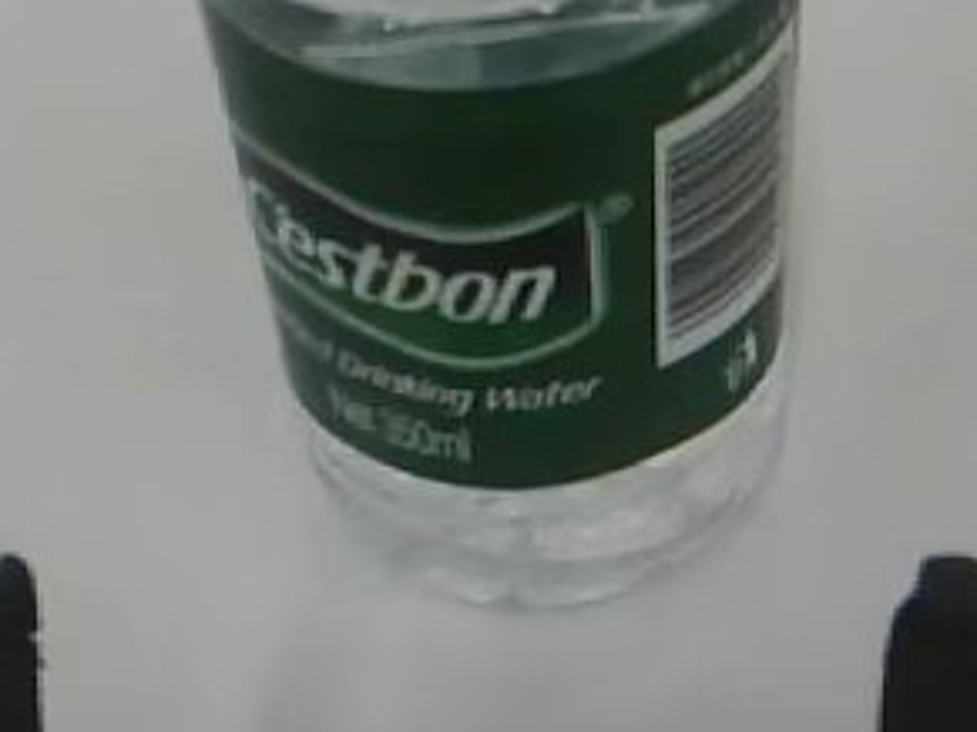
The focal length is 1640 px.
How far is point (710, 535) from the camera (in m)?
0.181
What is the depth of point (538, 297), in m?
0.143
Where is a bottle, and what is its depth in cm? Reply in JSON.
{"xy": [491, 102], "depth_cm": 12.9}
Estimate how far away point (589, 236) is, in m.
0.137
